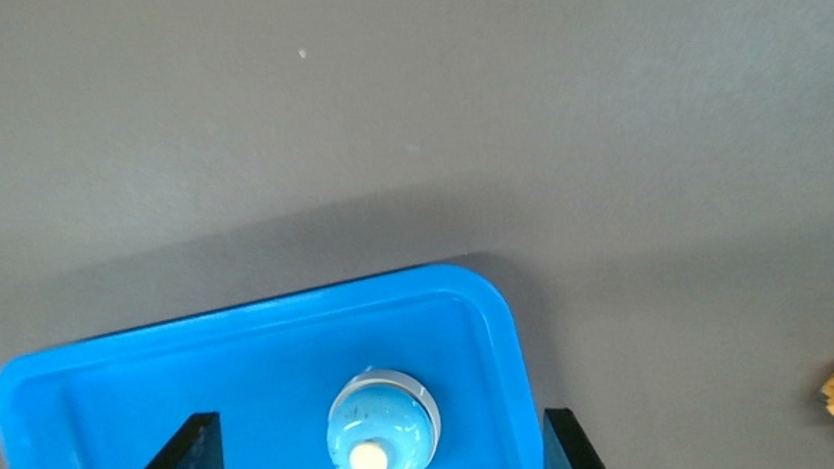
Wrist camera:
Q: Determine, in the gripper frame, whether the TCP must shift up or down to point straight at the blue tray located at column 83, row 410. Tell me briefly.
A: You'd move down.
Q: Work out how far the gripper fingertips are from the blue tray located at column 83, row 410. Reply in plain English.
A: Straight-line range from the fingertips to the blue tray located at column 83, row 410: 296 mm.
